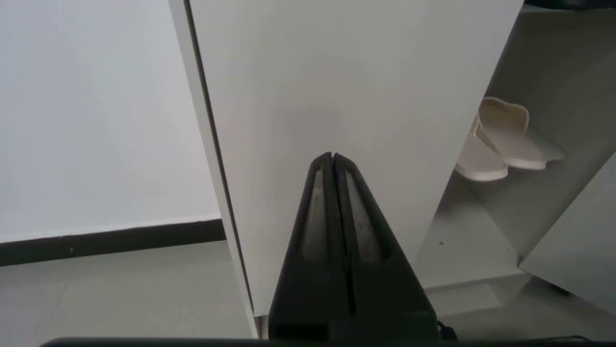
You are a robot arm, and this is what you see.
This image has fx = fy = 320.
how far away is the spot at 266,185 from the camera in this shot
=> 29.8 cm.
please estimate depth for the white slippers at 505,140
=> 46.3 cm.
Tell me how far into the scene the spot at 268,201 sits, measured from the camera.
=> 31.2 cm.
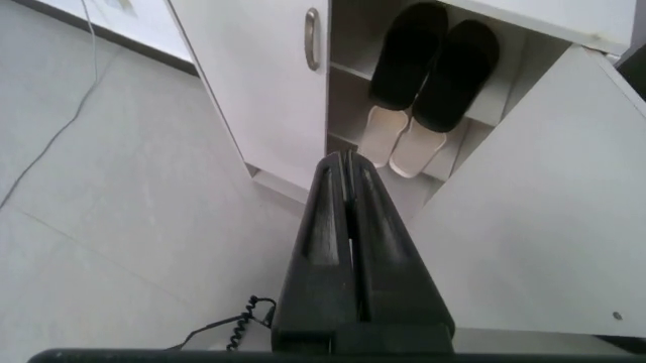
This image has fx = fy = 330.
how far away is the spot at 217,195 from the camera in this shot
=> 111.2 cm.
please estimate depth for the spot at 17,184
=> 119.6 cm.
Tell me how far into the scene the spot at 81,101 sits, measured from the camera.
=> 129.2 cm.
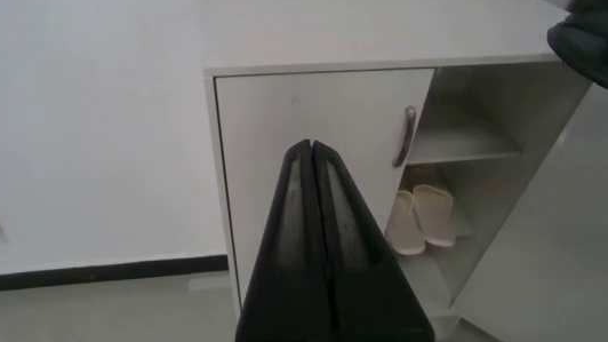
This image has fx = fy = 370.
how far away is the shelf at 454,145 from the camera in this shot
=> 65.4 cm.
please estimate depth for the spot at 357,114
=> 44.5 cm.
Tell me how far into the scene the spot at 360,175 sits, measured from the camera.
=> 51.4 cm.
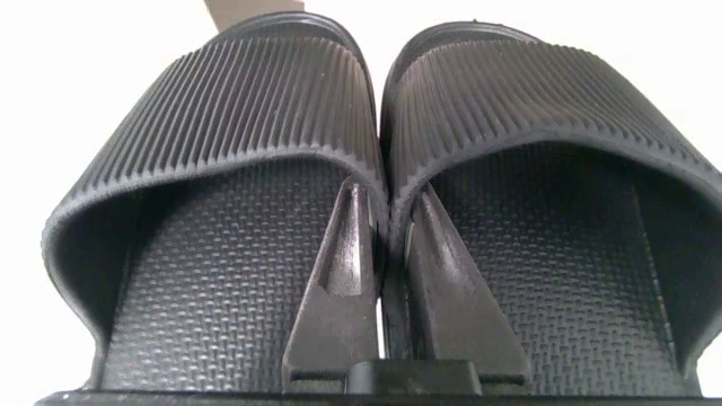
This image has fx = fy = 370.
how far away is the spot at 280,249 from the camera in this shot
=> 14.5 cm.
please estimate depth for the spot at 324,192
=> 15.4 cm.
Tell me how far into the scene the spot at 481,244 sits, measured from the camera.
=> 14.3 cm.
